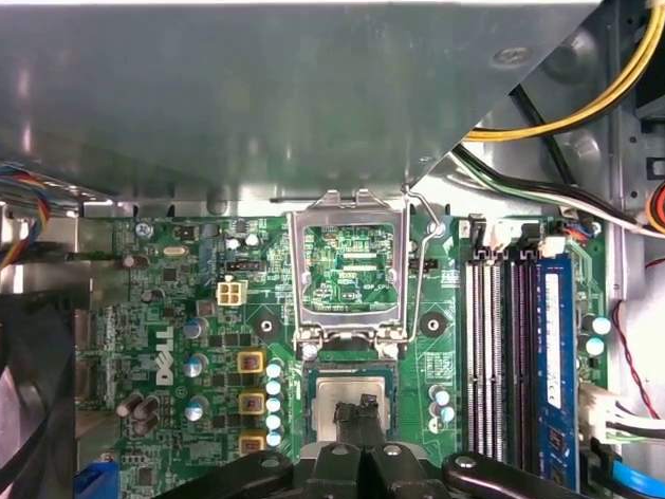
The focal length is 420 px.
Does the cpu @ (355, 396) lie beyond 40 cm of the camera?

no

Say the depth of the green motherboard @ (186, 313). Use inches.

7.5 in

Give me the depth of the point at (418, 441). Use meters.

0.187 m

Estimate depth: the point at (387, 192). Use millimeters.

179 mm

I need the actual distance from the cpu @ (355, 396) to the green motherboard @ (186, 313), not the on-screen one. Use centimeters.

8.5 cm

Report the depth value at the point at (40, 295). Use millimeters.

125 mm

